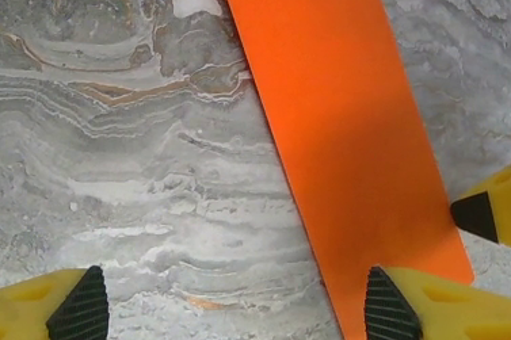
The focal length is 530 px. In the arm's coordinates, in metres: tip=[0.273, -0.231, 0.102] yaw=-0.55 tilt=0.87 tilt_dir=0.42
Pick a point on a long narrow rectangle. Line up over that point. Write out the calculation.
Long narrow rectangle: pixel (344, 137)
Going straight down, the gripper lands at: (76, 265)
Offset right in the image ≈ 0.115 m
Offset up in the image ≈ 0.050 m
Image right, in the arm's axes = (cos(yaw), sin(yaw)) = (cos(-0.55), sin(-0.55)) = (0.853, -0.523)
Image up, in the arm's axes = (-sin(yaw), cos(yaw)) = (0.523, 0.853)
Move = offset right × image right + offset up × image up = 0.115 × (0.853, -0.523) + 0.050 × (0.523, 0.853) = (0.124, -0.017) m
Target = tip + move = (0.273, -0.231) + (0.124, -0.017) = (0.397, -0.248) m
Length of the move = √(0.124² + (-0.017)²) = 0.125 m
Lined up already (within 0.02 m)? 0.125 ≥ 0.02, so no
